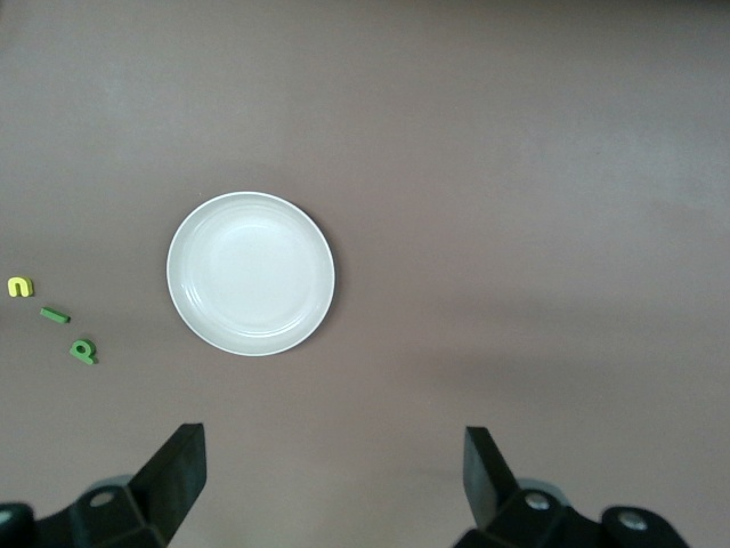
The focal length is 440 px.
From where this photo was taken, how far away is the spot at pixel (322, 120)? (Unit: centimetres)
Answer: 51.2 cm
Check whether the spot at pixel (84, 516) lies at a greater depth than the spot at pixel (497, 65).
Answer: no
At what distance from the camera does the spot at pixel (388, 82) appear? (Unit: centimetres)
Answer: 50.4 cm
